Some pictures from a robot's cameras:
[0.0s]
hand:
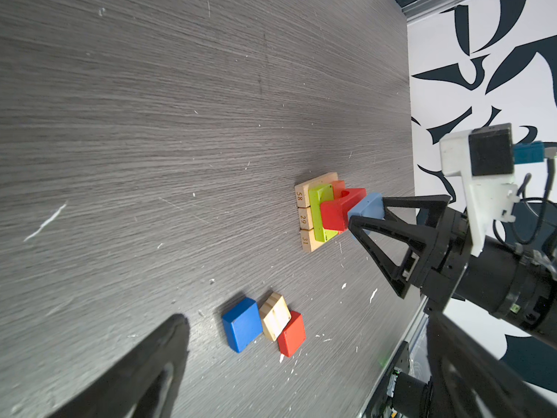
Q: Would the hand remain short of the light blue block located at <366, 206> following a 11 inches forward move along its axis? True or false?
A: false
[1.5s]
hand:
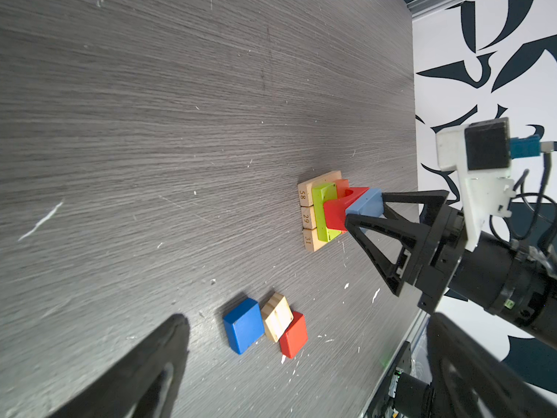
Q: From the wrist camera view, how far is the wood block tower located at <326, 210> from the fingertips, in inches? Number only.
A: 7.2
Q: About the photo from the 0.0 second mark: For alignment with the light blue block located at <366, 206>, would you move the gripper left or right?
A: right
